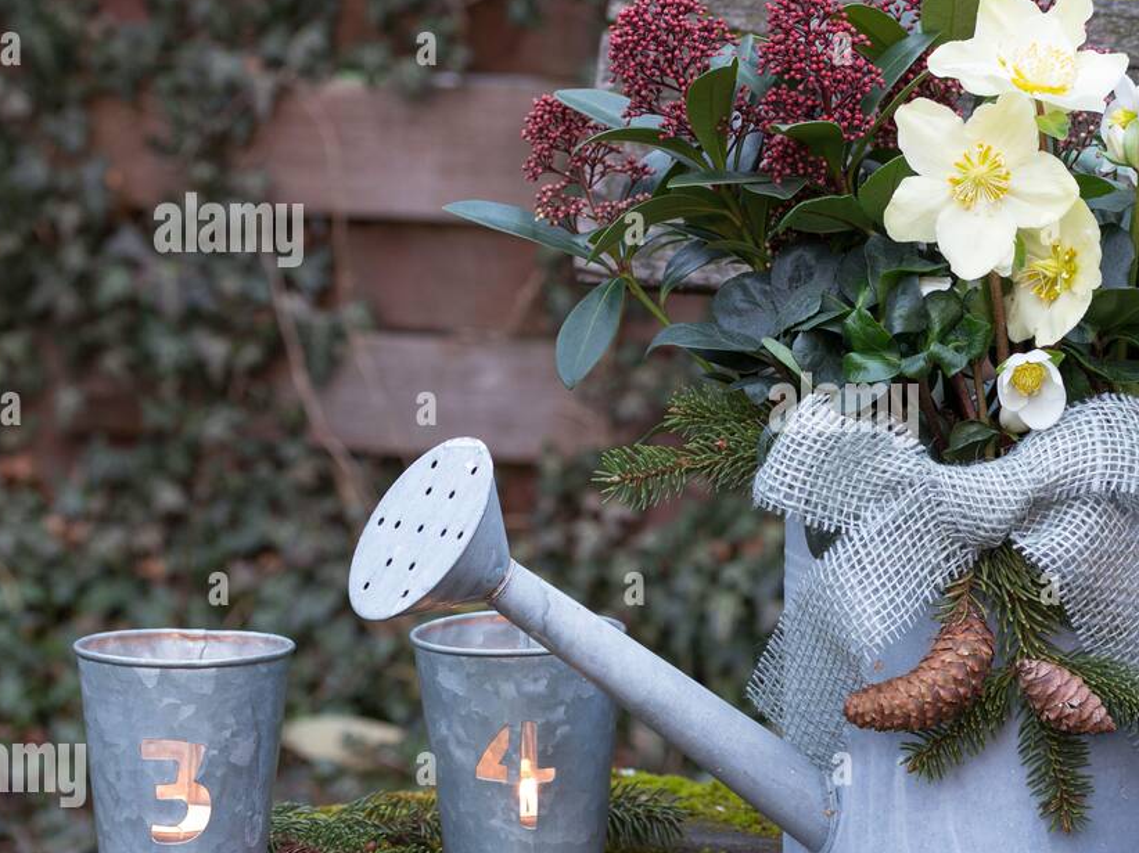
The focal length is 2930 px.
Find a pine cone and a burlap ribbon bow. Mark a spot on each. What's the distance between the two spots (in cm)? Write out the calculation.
Pine cone: at (931, 680), depth ≈ 102.3 cm
Burlap ribbon bow: at (945, 532), depth ≈ 103.4 cm
Gap in the image plane ≈ 5.2 cm
Depth gap = 103.4 - 102.3 = 1.1 cm
Total distance = sqrt(gap in the image plane^2 + depth gap^2) = sqrt(5.2^2 + 1.1^2) = 5.3 cm
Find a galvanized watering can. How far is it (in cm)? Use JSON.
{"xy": [869, 787], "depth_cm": 109.1}
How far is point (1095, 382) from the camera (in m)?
1.080
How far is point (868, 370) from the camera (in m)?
1.037
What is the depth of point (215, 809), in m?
1.074
